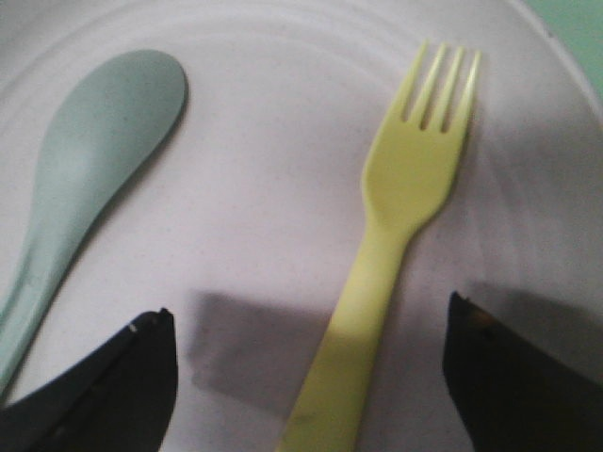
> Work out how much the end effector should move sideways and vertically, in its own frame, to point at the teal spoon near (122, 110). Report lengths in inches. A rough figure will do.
2in left, then 2in up
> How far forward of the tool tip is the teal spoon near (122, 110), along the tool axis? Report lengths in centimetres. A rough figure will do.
5cm
